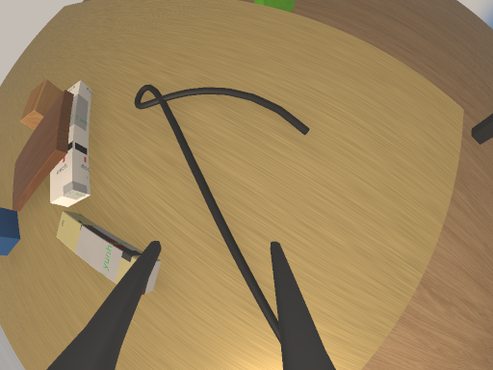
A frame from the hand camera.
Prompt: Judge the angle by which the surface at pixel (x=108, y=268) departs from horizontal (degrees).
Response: Around 0 degrees.

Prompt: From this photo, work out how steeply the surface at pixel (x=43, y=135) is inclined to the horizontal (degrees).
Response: Around 11 degrees.

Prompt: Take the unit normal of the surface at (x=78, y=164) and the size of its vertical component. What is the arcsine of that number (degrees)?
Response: Around 0 degrees.

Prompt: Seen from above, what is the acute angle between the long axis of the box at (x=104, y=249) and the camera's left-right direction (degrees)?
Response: Around 18 degrees.

